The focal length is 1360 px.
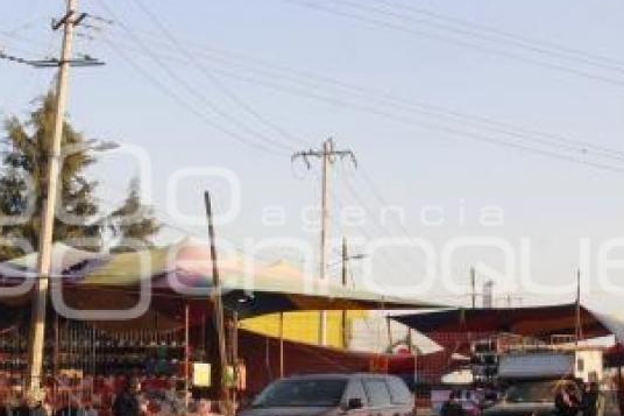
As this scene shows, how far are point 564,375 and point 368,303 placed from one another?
260 inches

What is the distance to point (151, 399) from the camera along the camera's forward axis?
33.4 metres

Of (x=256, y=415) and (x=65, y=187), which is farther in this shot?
(x=65, y=187)

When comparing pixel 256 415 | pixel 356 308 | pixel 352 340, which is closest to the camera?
pixel 256 415

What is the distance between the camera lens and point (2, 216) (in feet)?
209

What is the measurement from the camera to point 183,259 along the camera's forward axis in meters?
34.7

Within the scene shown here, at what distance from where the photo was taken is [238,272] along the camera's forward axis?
35078 mm

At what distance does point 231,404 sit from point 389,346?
31.2 m

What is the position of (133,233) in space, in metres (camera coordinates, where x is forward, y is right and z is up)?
(71.16, -9.36, -1.34)

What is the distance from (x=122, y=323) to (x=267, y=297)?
4.23 meters

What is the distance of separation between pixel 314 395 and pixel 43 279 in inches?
337

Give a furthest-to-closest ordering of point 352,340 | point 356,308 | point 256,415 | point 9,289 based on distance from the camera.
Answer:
point 352,340, point 356,308, point 9,289, point 256,415

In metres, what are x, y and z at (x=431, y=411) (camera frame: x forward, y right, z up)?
(34.79, 3.05, -5.21)

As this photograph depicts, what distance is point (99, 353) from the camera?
1496 inches

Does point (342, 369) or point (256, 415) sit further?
point (342, 369)

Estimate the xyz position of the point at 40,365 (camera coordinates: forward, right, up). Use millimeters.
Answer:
(34806, -6978, -4034)

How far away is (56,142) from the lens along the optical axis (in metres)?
36.2

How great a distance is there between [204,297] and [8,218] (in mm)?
31902

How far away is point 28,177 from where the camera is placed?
64082 millimetres

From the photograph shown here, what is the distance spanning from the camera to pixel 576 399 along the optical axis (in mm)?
30578

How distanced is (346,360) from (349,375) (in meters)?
17.9

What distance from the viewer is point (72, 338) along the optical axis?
3841cm
